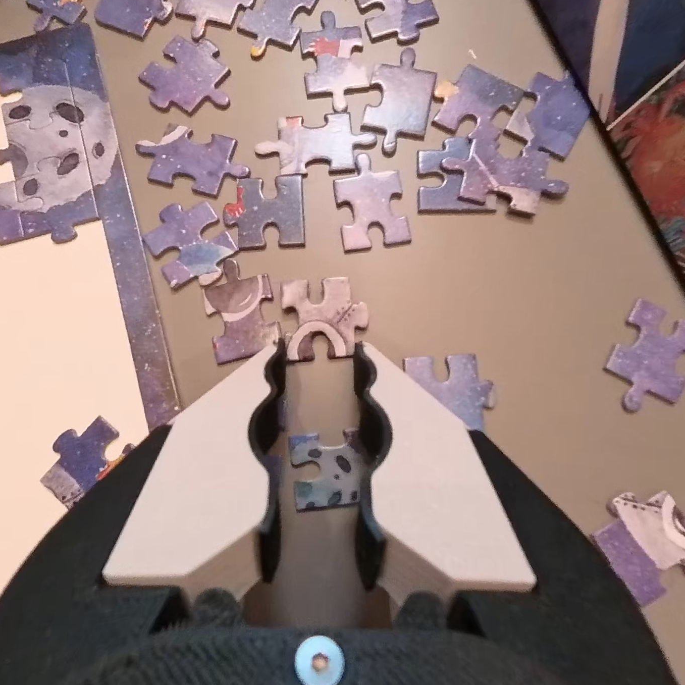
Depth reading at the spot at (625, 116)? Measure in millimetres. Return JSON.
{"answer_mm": 172}

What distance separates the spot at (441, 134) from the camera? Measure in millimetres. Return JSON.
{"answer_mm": 183}

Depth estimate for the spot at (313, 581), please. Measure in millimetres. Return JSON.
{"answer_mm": 135}

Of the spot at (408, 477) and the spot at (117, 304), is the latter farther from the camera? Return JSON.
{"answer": true}

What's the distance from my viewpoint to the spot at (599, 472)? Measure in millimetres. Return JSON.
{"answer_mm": 147}

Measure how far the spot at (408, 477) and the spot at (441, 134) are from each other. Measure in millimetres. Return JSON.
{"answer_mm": 155}

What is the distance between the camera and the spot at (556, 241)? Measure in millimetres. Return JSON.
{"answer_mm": 170}

